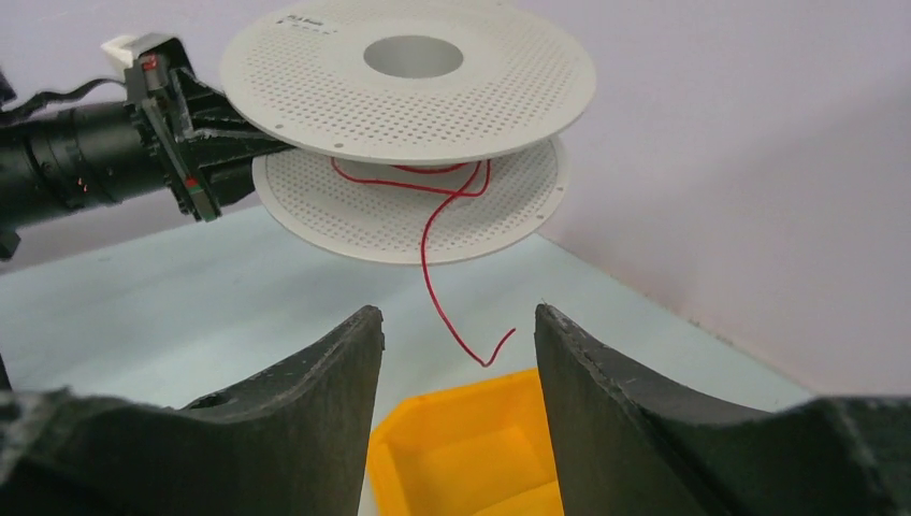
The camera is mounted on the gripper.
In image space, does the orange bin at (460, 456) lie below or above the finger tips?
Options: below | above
below
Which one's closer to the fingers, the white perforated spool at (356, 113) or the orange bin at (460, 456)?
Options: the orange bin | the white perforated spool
the white perforated spool
